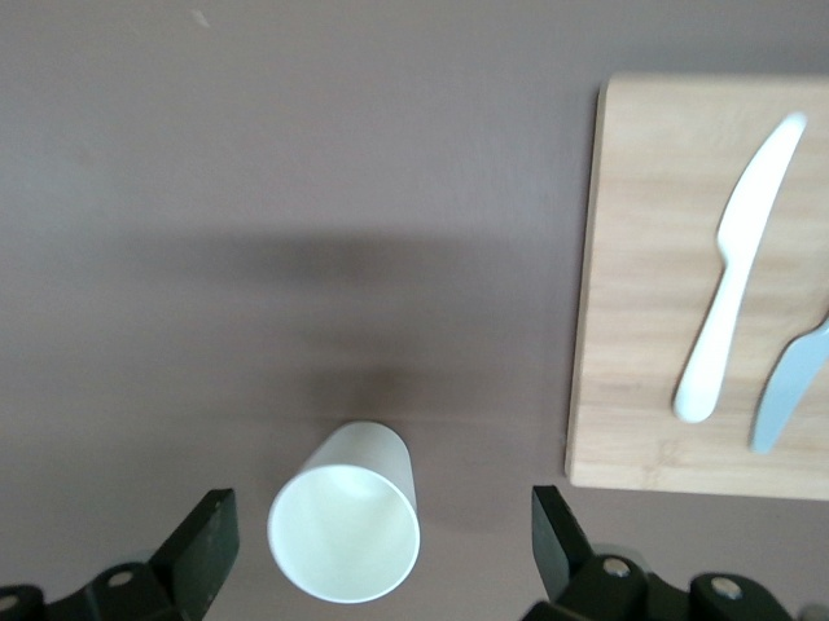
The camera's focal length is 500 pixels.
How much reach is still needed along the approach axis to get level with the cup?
0.104 m
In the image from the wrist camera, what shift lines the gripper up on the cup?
0.023 m to the left; 0.086 m down
